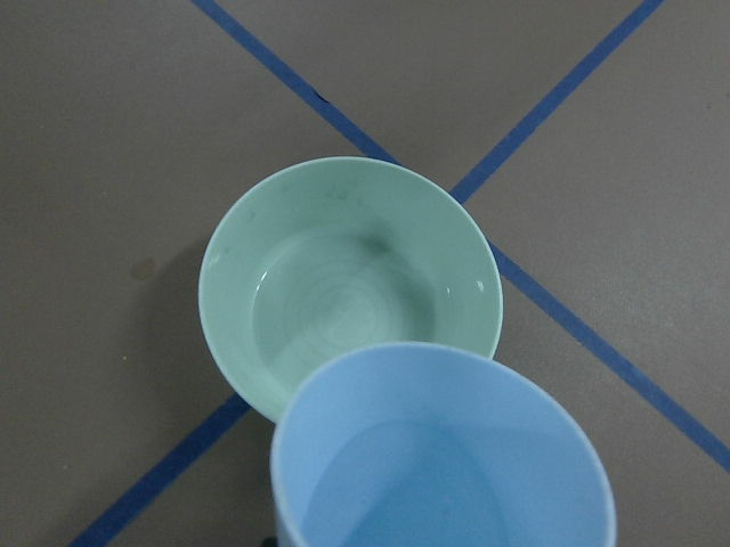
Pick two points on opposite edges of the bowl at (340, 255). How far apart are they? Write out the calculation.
Physical span ≈ 11.8 cm
Edge pixels: (200, 318), (481, 234)
Span in pixels = sqrt((481 - 200)^2 + (318 - 234)^2) = 293 px
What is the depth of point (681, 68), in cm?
33.6
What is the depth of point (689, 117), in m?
0.322
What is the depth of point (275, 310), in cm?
24.3
